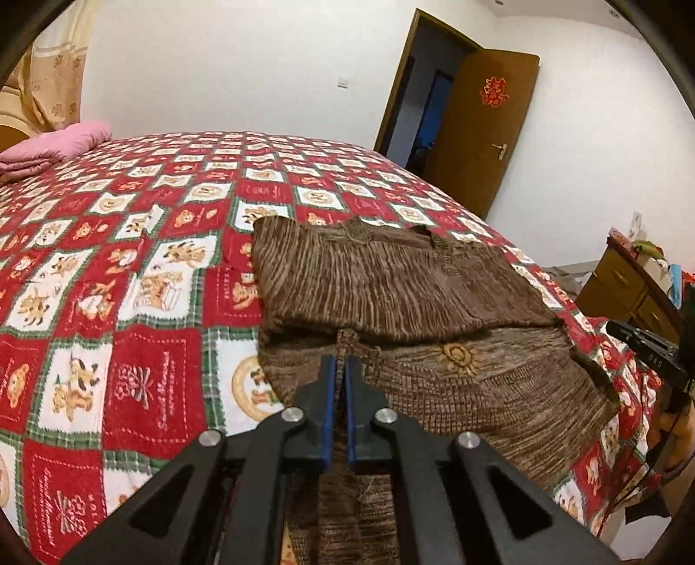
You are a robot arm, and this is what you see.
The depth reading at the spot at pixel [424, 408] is 16.3 cm.
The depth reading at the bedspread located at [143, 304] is 18.1 cm.
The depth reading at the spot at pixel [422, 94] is 320.6 cm.
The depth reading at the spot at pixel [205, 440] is 6.4 cm.
